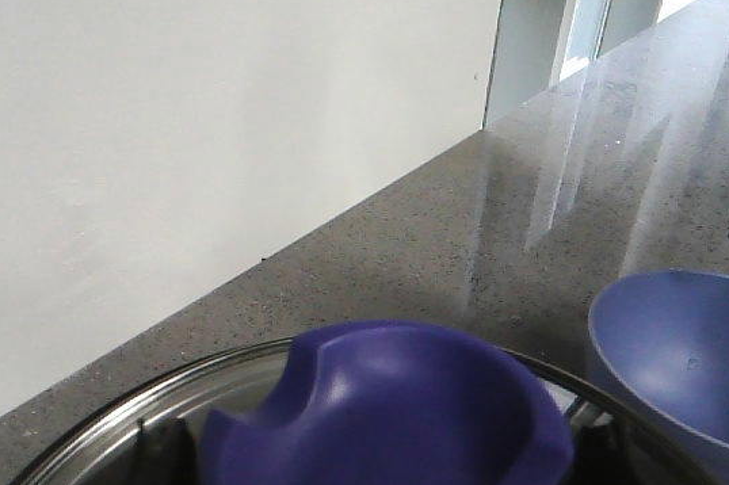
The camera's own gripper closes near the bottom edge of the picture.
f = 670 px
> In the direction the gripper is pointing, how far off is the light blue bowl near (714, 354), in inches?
Estimated 10.1 inches.
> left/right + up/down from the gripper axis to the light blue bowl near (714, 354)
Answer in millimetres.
Go 197 millimetres right and 109 millimetres down.
